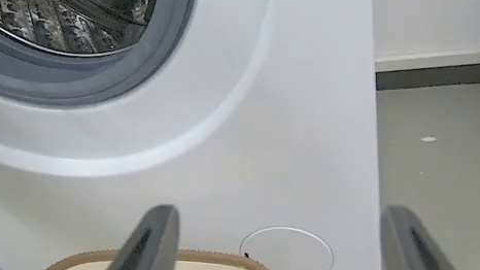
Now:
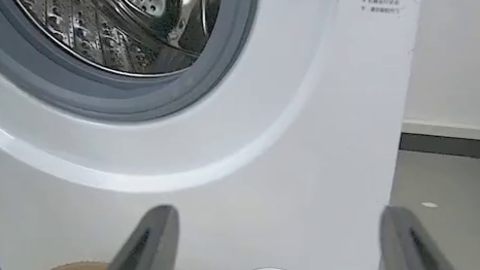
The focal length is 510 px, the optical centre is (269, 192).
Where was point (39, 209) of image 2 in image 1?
[29, 209]
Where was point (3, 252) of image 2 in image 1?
[3, 260]
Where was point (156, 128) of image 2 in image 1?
[124, 104]
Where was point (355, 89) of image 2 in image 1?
[317, 22]
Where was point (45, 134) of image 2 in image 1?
[18, 131]
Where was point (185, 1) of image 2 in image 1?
out of view
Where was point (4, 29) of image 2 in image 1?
out of view
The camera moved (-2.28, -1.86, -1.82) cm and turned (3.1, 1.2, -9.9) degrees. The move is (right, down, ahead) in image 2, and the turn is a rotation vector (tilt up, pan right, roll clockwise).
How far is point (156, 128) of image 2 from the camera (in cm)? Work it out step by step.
Same point in image 1: (124, 104)
Lens distortion: small
Without the rotation = (124, 104) rotated by (-3.1, -1.2, 9.9) degrees = (129, 107)
Disparity in x = 129 - 156 = -27 px
Pixels from centre = 129 - 269 = -140 px
Depth = (focal length * move right - pixels from centre * move ahead) / disparity = (510 * (-2.28) - (-140) * (-1.82)) / (-27) = (-1162.8 - 254.8) / (-27) = -1417.6 / (-27) = 52.5 cm
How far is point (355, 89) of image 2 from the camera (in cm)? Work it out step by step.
Same point in image 1: (317, 22)
Lens distortion: small
Without the rotation = (317, 22) rotated by (-3.1, -1.2, 9.9) degrees = (331, 62)
Disparity in y = 62 - 89 = -27 px
Pixels from centre = 62 - 192 = -130 px
Depth = (focal length * move down - pixels from centre * move ahead) / disparity = (510 * (-1.86) - (-130) * (-1.82)) / (-27) = (-948.6 - 236.6) / (-27) = -1185.2 / (-27) = 43.9 cm
